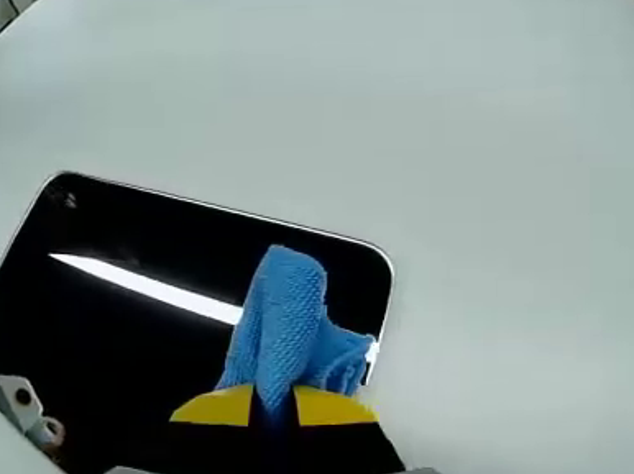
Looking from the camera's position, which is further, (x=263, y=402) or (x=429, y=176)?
(x=429, y=176)

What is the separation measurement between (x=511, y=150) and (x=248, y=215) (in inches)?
6.58

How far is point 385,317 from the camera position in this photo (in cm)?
14.1

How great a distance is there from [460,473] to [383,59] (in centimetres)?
26.0

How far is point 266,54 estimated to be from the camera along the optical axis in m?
0.24

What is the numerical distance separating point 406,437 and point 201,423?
0.293 feet

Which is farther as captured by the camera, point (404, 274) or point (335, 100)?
point (335, 100)

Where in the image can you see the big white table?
[399, 81]

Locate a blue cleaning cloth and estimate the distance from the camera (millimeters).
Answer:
(286, 327), 109 millimeters

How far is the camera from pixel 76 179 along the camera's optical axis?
184 millimetres

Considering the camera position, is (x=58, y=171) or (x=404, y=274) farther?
(x=58, y=171)

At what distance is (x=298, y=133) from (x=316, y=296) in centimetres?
11.6

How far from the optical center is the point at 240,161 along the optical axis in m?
0.19

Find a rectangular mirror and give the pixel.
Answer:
(140, 327)

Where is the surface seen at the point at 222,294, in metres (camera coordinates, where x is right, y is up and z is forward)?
(-0.041, -0.026, 0.148)

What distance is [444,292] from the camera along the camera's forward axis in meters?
0.15

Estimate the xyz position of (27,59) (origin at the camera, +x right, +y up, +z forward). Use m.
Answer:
(-0.394, 0.258, 0.310)

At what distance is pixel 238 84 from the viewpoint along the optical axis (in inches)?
8.85

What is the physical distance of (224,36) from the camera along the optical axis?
261 millimetres

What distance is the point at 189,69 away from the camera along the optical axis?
23.9 cm
